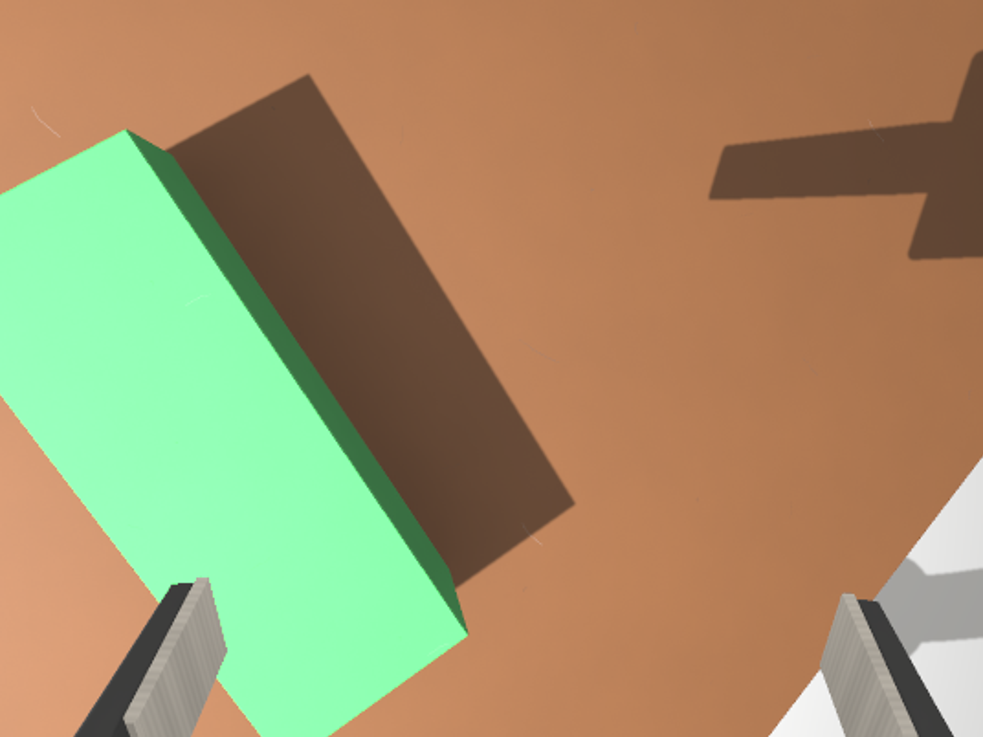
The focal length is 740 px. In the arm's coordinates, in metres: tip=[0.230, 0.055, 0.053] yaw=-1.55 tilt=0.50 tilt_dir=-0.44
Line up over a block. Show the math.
Block: at (200, 433)
Going straight down, the gripper lands at: (424, 404)
Gap right in the picture: about -0.058 m
Gap up in the picture: about 0.002 m
Picture right, in the arm's axes = (cos(yaw), sin(yaw)) = (cos(-1.55), sin(-1.55)) = (0.021, -1.000)
Picture up, in the arm's axes = (-sin(yaw), cos(yaw)) = (1.000, 0.021)
Move = gap right * picture right + gap up * picture up = -0.058 * (0.021, -1.000) + 0.002 * (1.000, 0.021) = (0.001, 0.058) m
Goal = tip + move = (0.230, 0.055) + (0.001, 0.058) = (0.231, 0.113) m
Distance to move = sqrt(0.001^2 + 0.058^2) = 0.058 m
Lined up before moving (within 0.02 m)? 0.058 >= 0.02, so no
